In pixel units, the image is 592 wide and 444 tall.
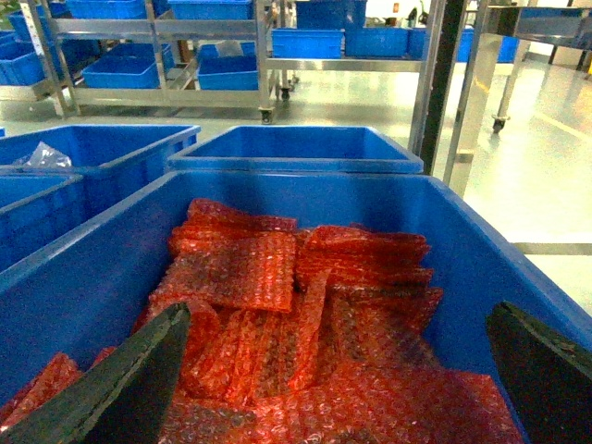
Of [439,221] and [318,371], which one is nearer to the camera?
[318,371]

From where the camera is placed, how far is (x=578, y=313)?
0.688ft

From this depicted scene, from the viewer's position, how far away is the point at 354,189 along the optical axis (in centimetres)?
49.8

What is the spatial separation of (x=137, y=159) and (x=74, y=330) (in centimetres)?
39.5

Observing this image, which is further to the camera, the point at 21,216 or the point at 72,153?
the point at 72,153

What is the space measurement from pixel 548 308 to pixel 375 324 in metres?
0.175

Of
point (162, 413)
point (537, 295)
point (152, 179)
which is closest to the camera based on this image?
point (162, 413)

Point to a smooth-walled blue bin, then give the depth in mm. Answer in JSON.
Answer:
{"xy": [84, 278], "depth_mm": 294}

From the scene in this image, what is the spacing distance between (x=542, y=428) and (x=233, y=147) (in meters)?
0.809

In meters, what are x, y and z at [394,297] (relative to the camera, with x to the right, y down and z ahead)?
(0.097, 0.071, 0.392)

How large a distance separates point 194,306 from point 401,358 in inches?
7.38

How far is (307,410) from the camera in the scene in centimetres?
23.8

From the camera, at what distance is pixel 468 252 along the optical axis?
333mm

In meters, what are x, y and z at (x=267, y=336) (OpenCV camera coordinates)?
(-0.029, 0.089, 0.312)

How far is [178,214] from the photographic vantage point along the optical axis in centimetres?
47.4

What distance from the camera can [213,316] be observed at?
30.3cm

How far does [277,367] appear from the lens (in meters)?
0.285

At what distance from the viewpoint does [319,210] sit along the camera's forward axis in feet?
1.670
